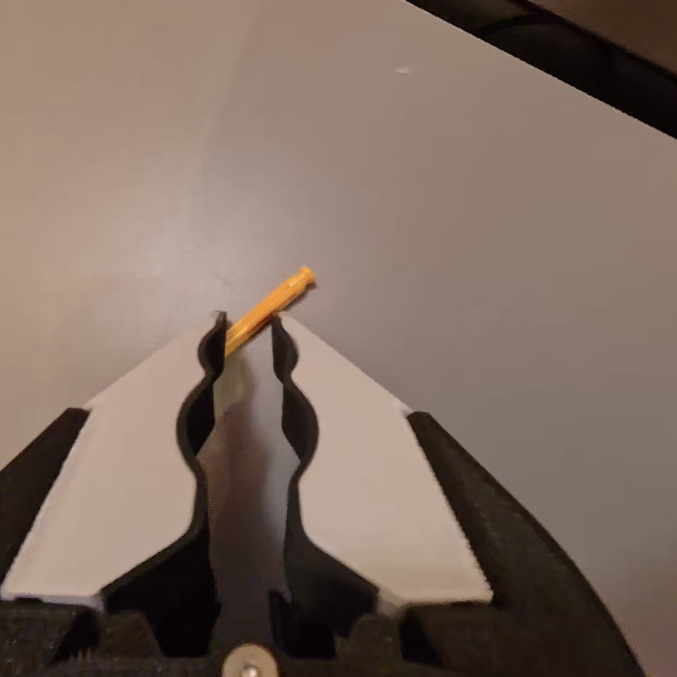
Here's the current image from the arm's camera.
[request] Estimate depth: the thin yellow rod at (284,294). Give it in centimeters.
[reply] 15.1 cm
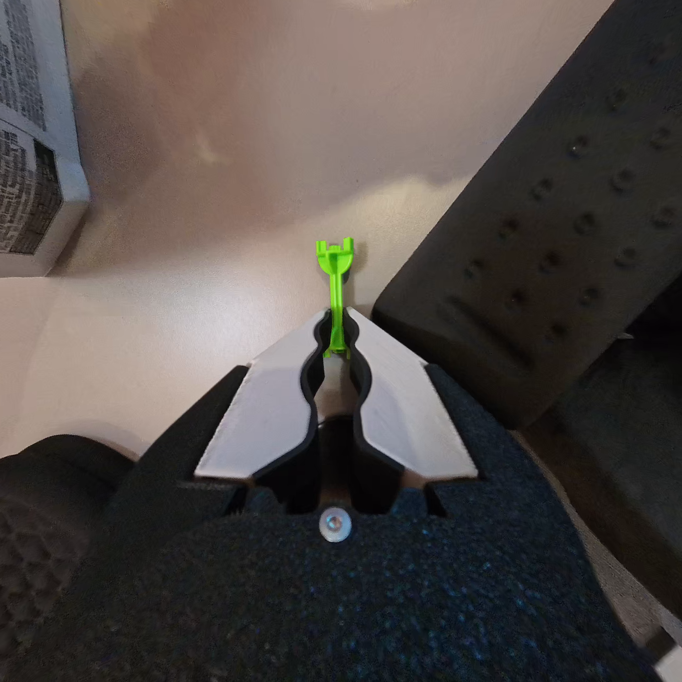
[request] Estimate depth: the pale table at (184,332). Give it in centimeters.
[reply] 16.4 cm
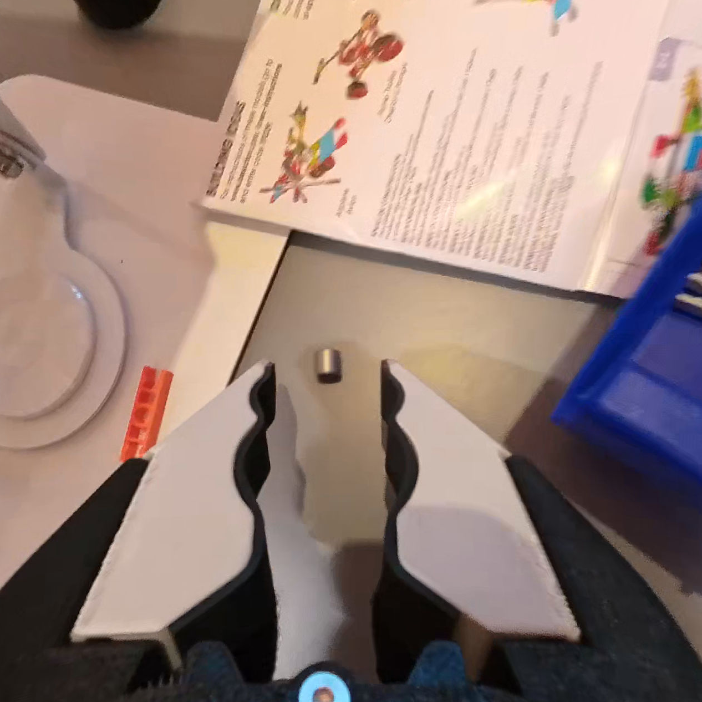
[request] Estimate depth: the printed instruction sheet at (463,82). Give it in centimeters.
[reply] 17.6 cm
